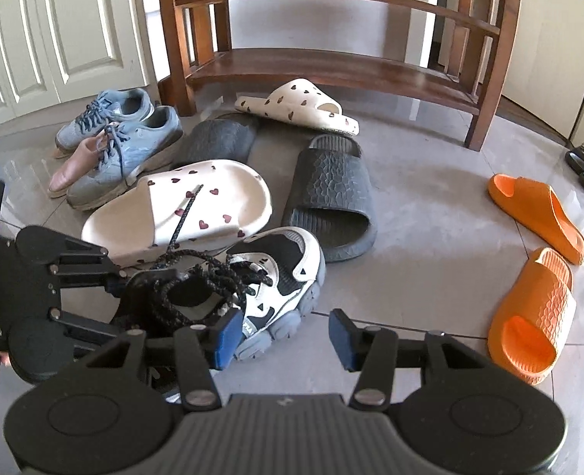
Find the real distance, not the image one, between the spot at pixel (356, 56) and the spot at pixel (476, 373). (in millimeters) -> roughly 767 mm
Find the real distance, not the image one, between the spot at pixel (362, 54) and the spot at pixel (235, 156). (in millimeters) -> roughly 534 mm
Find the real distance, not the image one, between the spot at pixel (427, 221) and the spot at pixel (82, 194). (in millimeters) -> roughly 510 mm
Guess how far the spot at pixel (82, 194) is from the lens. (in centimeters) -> roughly 34.8 cm
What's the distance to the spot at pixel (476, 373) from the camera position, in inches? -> roughly 2.2 in
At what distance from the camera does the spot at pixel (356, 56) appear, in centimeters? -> roughly 62.3 cm
